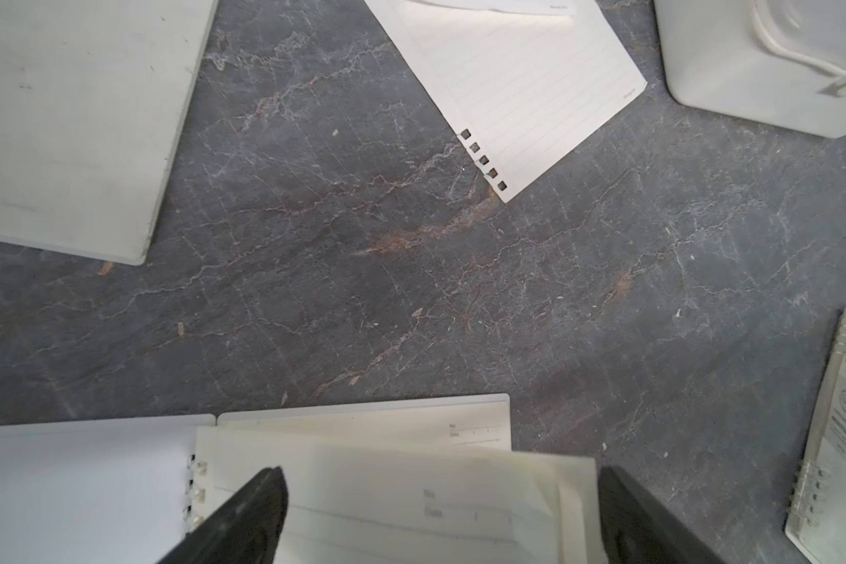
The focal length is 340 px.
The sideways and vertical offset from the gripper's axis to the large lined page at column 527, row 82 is 65 millimetres to the right and 106 millimetres up.
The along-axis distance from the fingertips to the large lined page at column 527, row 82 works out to 215 millimetres.
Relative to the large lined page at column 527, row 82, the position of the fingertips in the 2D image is lower.
